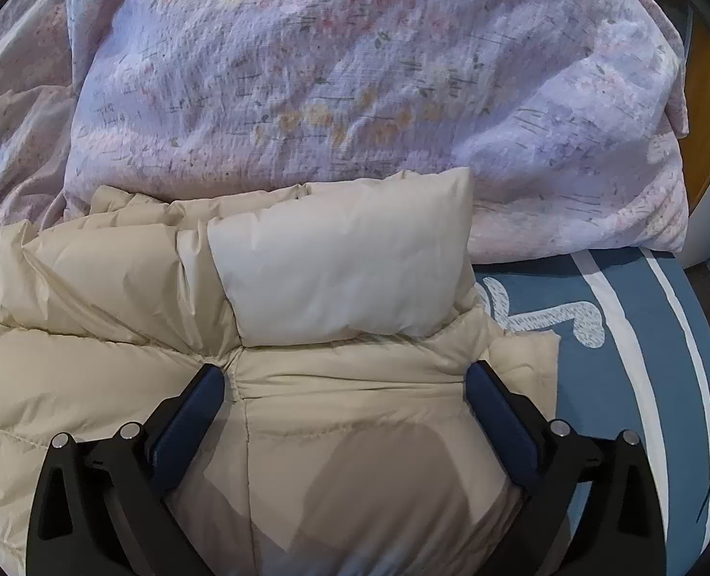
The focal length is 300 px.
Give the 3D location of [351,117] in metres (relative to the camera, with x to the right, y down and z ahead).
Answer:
(-0.001, -0.066, 0.100)

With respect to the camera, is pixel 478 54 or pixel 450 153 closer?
pixel 478 54

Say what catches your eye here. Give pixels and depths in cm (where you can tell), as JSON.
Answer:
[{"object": "cream puffer jacket", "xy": [337, 270], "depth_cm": 9.1}, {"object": "wooden panel", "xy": [709, 103]}]

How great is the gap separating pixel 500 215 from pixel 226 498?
16.6 centimetres

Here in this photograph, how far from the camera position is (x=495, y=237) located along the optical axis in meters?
0.137

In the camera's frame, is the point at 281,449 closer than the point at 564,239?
Yes

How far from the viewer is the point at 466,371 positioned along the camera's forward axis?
0.106 meters

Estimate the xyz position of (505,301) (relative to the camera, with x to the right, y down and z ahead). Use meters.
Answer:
(0.080, 0.007, 0.142)

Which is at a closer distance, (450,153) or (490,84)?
(490,84)

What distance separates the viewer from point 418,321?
0.333ft

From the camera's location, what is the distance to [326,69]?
0.280 feet

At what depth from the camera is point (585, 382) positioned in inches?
4.57

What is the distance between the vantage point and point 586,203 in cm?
12.1

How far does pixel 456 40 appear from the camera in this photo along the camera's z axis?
75mm

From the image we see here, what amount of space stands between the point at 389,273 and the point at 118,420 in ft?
0.383

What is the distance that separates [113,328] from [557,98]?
21.4 centimetres

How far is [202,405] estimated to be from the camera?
0.084 metres

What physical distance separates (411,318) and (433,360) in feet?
0.063
